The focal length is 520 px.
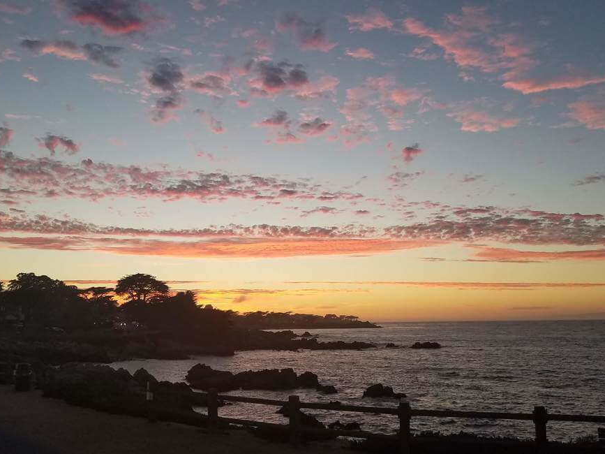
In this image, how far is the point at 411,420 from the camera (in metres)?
33.1

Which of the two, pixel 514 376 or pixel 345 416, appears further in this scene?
pixel 514 376

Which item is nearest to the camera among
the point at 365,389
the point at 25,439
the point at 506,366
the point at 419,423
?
the point at 25,439

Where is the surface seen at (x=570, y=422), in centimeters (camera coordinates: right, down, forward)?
(1551, 1136, 3084)

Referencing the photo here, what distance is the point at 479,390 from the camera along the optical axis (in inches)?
1868

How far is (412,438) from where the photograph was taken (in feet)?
41.3

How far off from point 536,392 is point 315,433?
131ft

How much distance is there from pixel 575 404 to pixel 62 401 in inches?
1455

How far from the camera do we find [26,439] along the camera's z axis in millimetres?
14019

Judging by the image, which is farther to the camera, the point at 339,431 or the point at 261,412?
the point at 261,412

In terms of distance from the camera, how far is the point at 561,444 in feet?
39.3

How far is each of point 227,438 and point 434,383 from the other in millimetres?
41279

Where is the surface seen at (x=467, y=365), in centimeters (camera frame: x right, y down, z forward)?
(2262, 1903, 7247)

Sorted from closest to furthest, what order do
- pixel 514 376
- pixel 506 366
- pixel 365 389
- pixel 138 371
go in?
pixel 138 371 < pixel 365 389 < pixel 514 376 < pixel 506 366

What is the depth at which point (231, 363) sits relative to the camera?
259 feet

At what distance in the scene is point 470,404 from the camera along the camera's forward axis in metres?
39.6

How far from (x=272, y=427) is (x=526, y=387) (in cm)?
4270

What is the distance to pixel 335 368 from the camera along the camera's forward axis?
225 ft

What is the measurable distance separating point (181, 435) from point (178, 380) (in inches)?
1569

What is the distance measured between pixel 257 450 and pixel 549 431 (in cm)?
2110

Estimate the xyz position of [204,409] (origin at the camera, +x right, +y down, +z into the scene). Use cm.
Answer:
(-619, 1147, 3262)

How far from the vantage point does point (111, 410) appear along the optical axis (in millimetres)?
18715
